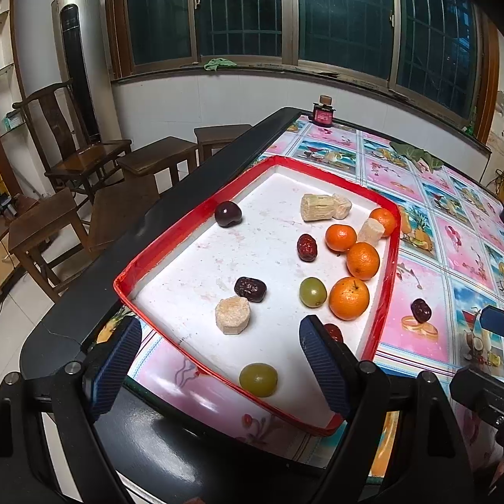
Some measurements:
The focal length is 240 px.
how wide the pale chunk at column 232, row 312 is? [m]
around 0.025m
What is the distance between the pale chunk at column 232, row 312 and the tray at column 174, row 284, measured point to point? [m]
around 0.071m
Depth-wise, the tray at column 174, row 284 or the pale chunk at column 232, row 312: which comes first?
the pale chunk
